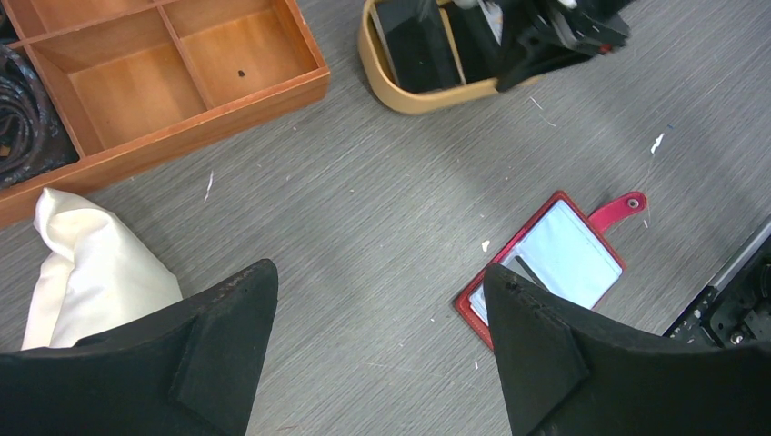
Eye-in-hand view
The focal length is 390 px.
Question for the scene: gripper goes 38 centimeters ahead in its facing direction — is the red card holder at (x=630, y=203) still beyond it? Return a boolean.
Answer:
false
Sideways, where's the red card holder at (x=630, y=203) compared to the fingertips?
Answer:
23.6 centimeters right
